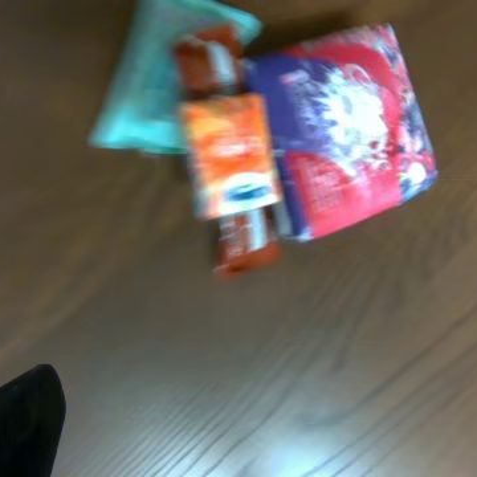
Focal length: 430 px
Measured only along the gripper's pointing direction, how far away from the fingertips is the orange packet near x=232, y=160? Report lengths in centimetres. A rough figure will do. Still 20 cm.
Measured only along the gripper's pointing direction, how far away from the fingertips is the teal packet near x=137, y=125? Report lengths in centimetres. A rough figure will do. Still 24 cm.
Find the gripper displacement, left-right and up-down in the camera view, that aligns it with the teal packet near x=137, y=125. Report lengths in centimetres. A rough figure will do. The offset is 9 cm left and 2 cm up.
